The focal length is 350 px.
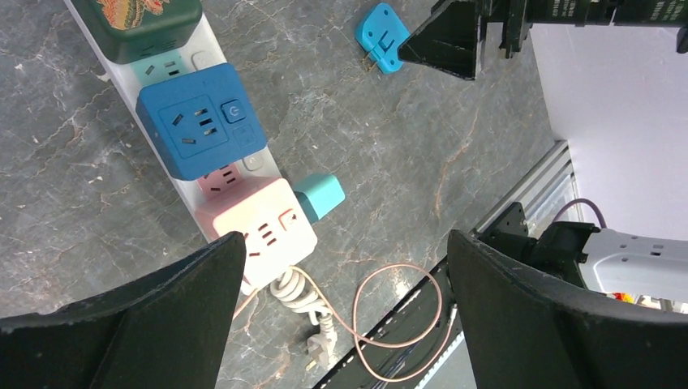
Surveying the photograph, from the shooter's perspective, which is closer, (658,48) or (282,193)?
(282,193)

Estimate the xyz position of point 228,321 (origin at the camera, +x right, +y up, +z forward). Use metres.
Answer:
(-0.045, -0.046, 0.128)

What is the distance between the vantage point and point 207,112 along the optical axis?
21.6cm

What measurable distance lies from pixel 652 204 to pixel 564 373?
760 millimetres

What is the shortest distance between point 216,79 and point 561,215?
69.0 centimetres

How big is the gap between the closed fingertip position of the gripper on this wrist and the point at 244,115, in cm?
12.3

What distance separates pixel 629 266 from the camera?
14.62 inches

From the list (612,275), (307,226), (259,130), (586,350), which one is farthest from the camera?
(612,275)

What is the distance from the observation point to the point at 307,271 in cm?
36.6

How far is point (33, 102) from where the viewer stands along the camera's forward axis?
0.772 ft

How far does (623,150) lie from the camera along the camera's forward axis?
0.619 m

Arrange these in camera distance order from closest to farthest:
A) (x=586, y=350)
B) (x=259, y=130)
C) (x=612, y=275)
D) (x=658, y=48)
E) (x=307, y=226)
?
(x=586, y=350), (x=259, y=130), (x=307, y=226), (x=612, y=275), (x=658, y=48)

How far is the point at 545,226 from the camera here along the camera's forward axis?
0.647 m

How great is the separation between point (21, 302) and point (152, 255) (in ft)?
0.270

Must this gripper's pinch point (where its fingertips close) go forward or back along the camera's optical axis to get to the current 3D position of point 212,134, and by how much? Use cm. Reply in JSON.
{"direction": "forward", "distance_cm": 6.9}

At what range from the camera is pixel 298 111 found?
349 millimetres

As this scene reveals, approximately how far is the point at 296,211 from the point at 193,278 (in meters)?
0.155

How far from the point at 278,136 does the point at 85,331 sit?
29.2 centimetres

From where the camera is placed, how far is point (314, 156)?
0.362 m

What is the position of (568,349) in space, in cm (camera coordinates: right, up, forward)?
(4.3, -3.0, 6.8)

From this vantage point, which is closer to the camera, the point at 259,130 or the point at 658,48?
the point at 259,130

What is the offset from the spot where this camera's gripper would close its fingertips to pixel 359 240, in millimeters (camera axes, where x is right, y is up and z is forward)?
(13, -33, 253)

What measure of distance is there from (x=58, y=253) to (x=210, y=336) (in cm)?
21.2

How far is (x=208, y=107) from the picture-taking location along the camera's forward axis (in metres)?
0.216

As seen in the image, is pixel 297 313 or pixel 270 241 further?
pixel 297 313

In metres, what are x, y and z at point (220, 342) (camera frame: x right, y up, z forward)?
(-0.044, -0.051, 0.120)

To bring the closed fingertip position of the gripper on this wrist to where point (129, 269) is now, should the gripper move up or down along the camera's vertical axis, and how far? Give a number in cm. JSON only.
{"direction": "down", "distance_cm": 3.9}
